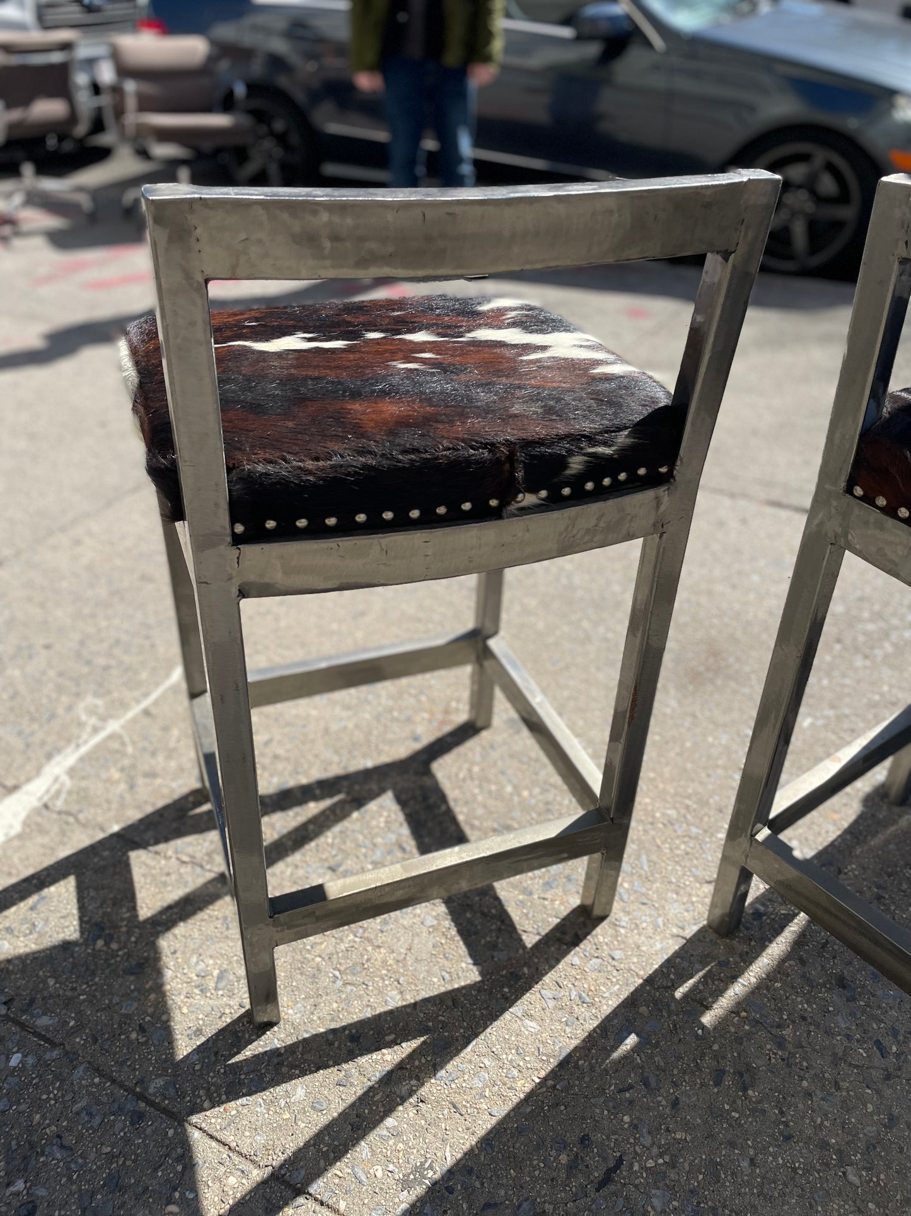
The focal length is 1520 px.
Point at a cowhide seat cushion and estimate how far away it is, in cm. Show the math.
Pixel: (411, 413)
Endpoints: (133, 407), (678, 417)
Span in the image = √((678 − 133)² + (417 − 407)²) = 545 px
Real span ≈ 49.0 cm
Distance = focal length × real span ÷ span in the image = 1520 × 49.0 ÷ 545 = 136.7 cm
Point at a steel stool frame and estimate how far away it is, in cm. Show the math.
Pixel: (429, 553)
Endpoints: (271, 1021), (502, 195)
Span in the image = √((502 − 271)² + (1021 − 195)²) = 858 px
Real span ≈ 74.4 cm
Distance = focal length × real span ÷ span in the image = 1520 × 74.4 ÷ 858 = 131.8 cm
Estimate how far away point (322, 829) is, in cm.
185.1
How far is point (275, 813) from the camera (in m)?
1.879
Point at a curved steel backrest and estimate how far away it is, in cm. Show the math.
Pixel: (430, 253)
Endpoints: (158, 312), (770, 214)
Span in the image = √((770 − 158)² + (312 − 214)²) = 620 px
Real span ≈ 48.5 cm
Distance = focal length × real span ÷ span in the image = 1520 × 48.5 ÷ 620 = 118.9 cm
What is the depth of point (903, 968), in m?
1.481
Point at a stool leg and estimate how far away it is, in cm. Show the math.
Pixel: (241, 789)
Endpoints: (212, 563), (266, 1023)
Span in the image = √((266 − 212)² + (1023 − 563)²) = 463 px
Real span ≈ 42.9 cm
Distance = focal length × real span ÷ span in the image = 1520 × 42.9 ÷ 463 = 140.8 cm
